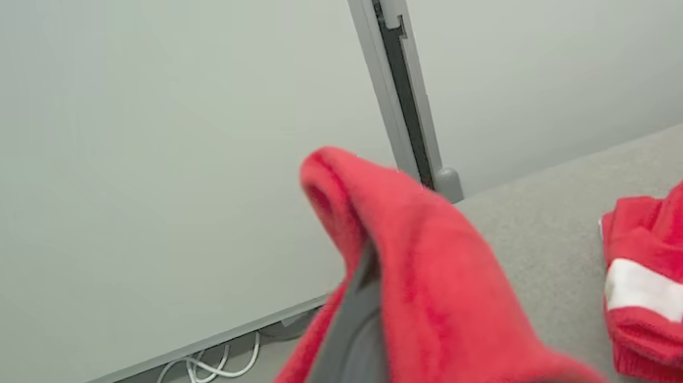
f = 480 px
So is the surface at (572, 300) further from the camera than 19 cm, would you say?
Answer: Yes.
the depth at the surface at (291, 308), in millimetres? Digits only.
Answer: 866
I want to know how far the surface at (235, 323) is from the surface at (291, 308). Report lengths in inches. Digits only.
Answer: 3.8
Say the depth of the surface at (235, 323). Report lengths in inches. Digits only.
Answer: 34.0
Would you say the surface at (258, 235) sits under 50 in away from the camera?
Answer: Yes.
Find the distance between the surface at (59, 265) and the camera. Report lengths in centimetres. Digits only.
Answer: 76.7
